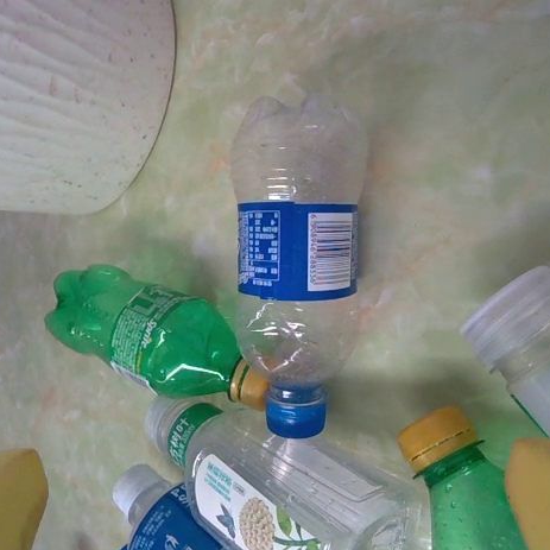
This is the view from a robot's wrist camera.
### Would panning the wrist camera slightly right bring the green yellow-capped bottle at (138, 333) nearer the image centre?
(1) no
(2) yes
(1) no

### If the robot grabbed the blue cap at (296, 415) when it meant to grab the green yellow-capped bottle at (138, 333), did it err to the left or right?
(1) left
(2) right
(2) right

